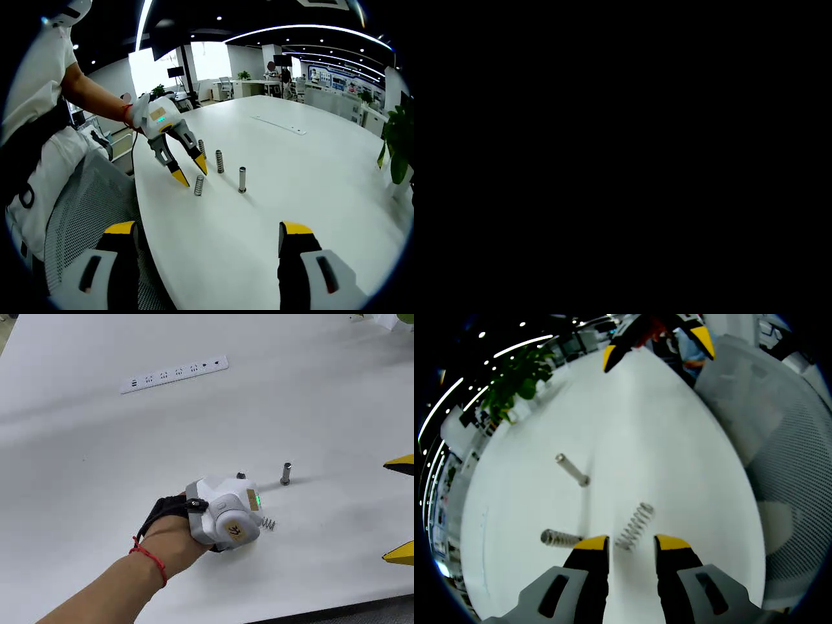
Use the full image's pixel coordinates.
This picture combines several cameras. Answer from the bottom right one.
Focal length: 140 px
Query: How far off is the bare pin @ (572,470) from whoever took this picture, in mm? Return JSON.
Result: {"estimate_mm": 147}
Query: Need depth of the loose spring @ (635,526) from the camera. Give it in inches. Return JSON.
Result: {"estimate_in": 5.2}
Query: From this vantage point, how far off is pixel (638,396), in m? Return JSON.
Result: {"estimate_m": 0.256}
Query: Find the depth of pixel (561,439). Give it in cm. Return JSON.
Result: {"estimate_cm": 24.3}
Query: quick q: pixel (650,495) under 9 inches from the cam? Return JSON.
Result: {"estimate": true}
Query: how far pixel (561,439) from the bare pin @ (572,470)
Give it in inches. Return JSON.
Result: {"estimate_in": 5.3}
